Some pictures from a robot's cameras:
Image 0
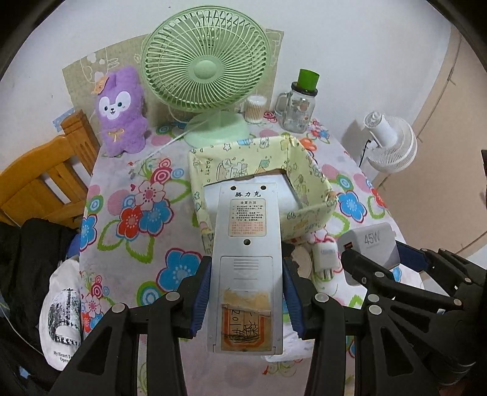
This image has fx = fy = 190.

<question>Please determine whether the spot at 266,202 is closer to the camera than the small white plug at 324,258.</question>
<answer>Yes.</answer>
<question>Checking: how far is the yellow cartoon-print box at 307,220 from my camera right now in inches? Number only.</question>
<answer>10</answer>
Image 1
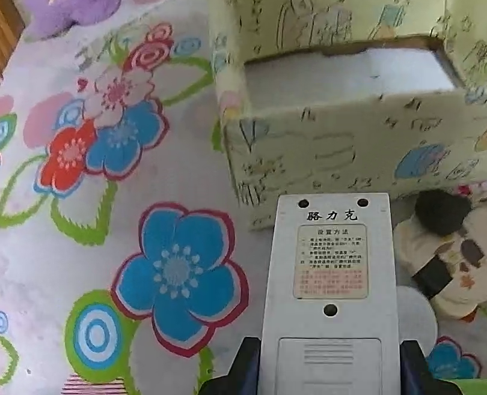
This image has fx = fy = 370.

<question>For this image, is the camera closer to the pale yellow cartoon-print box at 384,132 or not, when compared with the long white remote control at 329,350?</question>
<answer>No.</answer>
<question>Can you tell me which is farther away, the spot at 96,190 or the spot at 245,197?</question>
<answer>spot at 96,190</answer>
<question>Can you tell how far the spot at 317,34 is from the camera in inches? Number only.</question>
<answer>10</answer>
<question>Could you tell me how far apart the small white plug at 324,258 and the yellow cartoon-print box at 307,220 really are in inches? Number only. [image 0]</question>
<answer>3</answer>
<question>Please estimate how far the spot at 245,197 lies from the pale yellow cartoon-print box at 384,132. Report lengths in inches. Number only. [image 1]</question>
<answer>3</answer>
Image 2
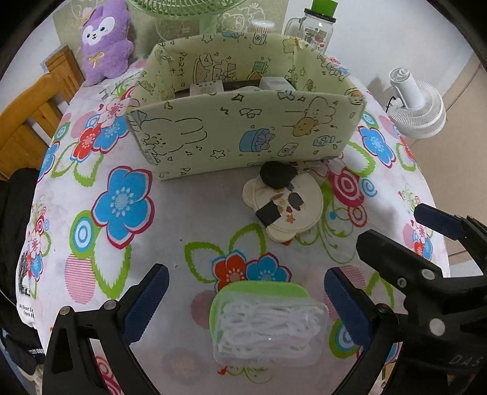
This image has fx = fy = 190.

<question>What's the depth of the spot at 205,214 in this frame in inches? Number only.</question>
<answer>7</answer>
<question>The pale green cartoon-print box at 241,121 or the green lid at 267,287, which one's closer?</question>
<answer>pale green cartoon-print box</answer>
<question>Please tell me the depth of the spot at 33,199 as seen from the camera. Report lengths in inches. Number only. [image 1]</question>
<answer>10</answer>
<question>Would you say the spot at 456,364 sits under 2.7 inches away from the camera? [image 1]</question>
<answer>No.</answer>
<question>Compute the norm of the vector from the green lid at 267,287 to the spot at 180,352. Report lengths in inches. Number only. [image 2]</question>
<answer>4</answer>
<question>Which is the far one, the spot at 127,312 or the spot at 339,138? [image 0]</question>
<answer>spot at 339,138</answer>
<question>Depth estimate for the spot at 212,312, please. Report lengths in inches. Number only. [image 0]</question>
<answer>4</answer>
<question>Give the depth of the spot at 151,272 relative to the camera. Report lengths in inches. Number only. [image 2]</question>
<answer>4</answer>
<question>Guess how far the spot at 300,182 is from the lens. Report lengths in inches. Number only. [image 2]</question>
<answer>7</answer>
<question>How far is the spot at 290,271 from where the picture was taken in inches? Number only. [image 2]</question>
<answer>6</answer>
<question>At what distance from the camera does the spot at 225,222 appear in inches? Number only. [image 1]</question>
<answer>9</answer>
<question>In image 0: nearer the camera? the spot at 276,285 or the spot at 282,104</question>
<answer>spot at 276,285</answer>
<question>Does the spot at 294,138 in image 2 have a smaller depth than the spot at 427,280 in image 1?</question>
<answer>Yes.</answer>
